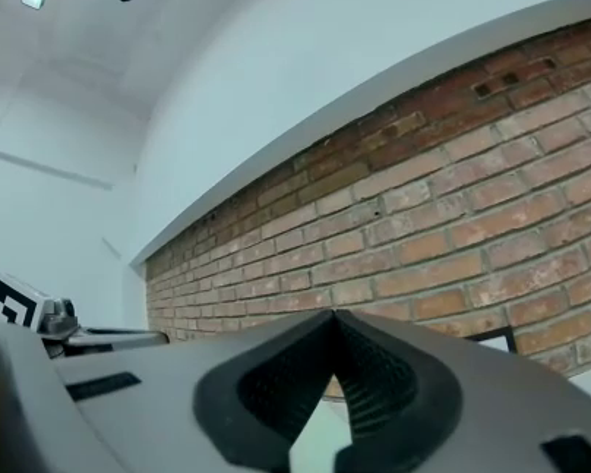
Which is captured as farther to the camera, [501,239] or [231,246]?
[231,246]

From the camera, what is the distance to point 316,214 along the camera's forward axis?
24.13 inches

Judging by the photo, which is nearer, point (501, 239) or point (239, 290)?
point (501, 239)

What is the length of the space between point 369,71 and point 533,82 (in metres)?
0.383

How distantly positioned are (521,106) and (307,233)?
0.618 metres

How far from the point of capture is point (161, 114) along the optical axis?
1.702 meters

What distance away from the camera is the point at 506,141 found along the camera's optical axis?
294mm

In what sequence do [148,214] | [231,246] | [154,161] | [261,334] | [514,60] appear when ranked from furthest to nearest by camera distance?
[154,161]
[148,214]
[231,246]
[514,60]
[261,334]

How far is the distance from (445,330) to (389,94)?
1.745 ft

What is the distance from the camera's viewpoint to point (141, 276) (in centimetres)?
178.4

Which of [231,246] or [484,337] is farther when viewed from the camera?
[231,246]

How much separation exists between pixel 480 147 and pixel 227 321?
3.207ft

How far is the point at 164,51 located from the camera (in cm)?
158.9

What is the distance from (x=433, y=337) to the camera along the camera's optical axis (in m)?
0.076

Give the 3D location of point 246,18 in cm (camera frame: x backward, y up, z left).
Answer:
(-91.3, 120.1, 34.2)

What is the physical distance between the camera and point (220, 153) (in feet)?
2.452

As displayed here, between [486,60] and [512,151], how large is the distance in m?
0.255

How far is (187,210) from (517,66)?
118.6 centimetres

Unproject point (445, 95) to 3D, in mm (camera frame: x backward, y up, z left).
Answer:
(-379, 328, -345)

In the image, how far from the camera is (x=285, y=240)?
68.4 cm

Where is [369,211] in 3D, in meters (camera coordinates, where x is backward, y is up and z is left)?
(-0.504, 0.058, -0.175)

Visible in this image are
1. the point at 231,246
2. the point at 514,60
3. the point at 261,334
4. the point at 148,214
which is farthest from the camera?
the point at 148,214

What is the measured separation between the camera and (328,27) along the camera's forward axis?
0.468 meters
